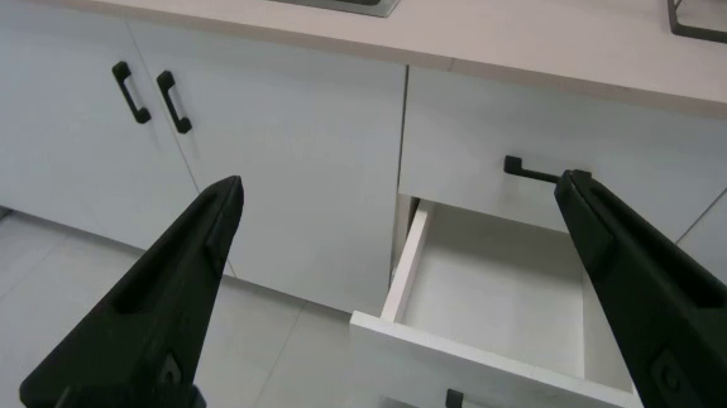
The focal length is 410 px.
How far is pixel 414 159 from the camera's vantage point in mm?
575

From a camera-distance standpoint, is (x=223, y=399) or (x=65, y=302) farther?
(x=65, y=302)

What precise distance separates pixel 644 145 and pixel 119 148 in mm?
838

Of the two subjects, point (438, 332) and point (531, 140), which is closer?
point (531, 140)

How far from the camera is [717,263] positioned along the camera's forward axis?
1.751 ft

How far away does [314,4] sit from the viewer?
533mm

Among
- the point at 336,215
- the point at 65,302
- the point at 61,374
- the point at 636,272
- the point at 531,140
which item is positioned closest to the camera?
the point at 61,374

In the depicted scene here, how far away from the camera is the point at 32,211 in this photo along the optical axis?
110.8 centimetres

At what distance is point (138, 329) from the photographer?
2.99 inches

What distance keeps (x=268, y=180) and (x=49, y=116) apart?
44.9cm

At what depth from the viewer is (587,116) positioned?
45.5 cm

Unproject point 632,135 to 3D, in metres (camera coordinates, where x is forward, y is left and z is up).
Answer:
(0.453, -0.300, 0.076)

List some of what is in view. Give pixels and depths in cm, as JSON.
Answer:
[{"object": "open drawer", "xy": [501, 296], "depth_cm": 70.8}]

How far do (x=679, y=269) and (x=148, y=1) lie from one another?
628mm

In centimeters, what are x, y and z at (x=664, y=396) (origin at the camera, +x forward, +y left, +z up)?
(8.2, -6.1, -3.9)

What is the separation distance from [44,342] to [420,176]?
1.029 metres

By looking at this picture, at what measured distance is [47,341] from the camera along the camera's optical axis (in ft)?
3.321

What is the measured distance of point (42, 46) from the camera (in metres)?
0.657
